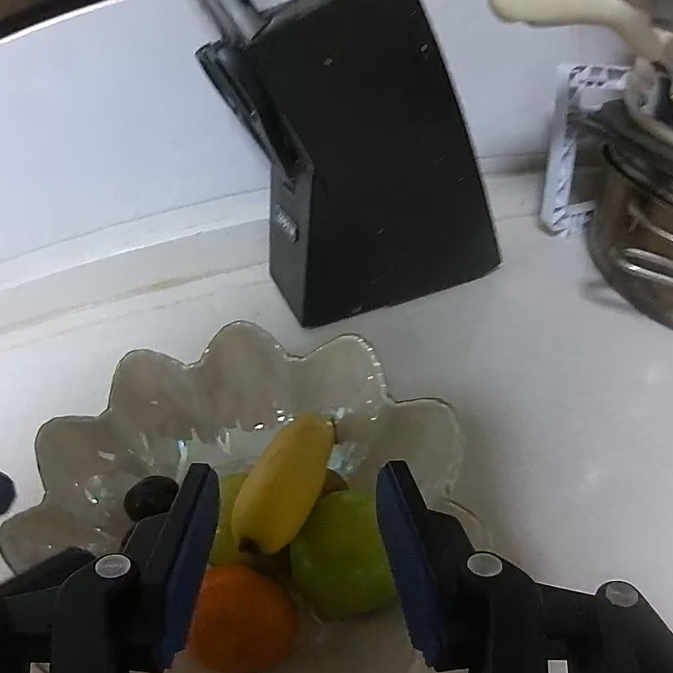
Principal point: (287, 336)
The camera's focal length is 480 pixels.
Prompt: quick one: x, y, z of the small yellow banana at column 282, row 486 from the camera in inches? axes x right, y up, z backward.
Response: (-0.2, -1.9, -6.5)

